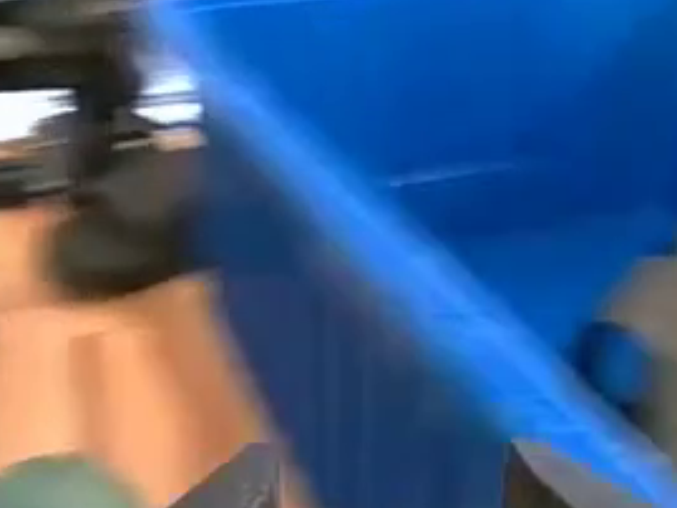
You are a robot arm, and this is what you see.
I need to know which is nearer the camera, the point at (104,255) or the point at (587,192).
the point at (104,255)
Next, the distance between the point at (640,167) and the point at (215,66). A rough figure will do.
0.45 metres
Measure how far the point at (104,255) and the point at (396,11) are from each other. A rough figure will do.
0.26 metres
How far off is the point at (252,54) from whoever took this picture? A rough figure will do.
0.54 metres
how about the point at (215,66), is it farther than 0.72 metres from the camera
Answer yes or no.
no
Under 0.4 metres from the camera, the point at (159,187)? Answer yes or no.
no
